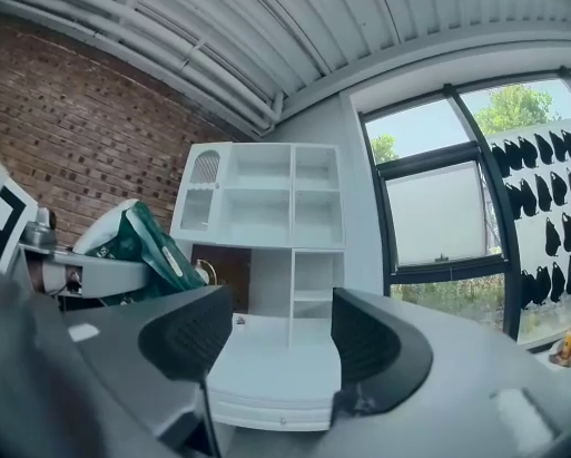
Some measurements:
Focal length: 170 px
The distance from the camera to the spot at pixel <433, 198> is 108.0 cm.
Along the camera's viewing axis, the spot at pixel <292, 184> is 91.4 cm out.
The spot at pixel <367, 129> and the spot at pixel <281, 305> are 184.6 cm apart.
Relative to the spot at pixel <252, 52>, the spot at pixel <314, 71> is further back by 22.2 cm.
